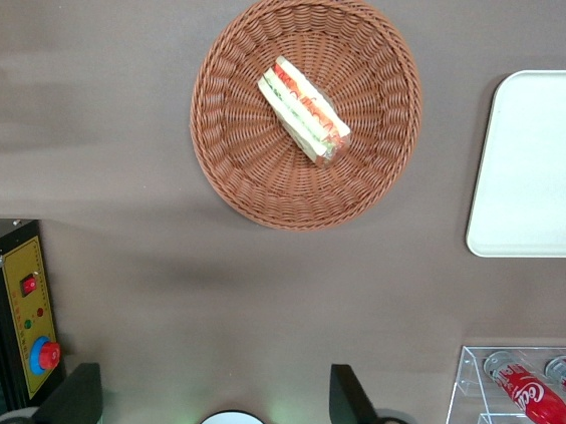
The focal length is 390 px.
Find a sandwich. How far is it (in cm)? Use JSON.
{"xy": [302, 108], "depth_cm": 45.4}
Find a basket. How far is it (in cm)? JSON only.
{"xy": [225, 150], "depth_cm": 54.7}
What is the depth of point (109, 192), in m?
0.59
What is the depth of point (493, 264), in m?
0.61
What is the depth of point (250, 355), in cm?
67.9
